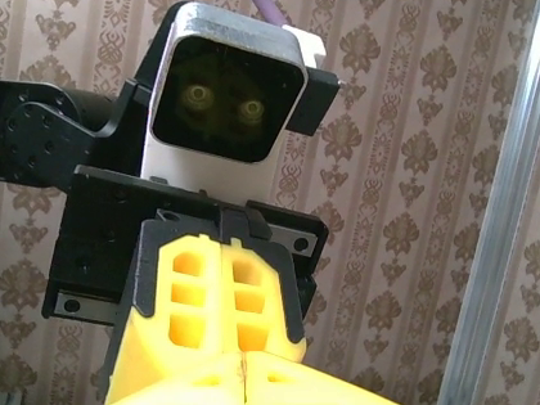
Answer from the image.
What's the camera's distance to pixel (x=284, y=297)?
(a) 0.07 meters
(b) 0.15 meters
b
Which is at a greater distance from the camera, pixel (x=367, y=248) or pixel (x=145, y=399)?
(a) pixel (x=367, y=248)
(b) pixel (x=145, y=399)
a
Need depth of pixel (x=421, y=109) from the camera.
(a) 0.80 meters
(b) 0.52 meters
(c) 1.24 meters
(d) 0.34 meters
a
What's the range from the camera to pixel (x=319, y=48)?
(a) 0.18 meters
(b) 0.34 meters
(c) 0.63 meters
a
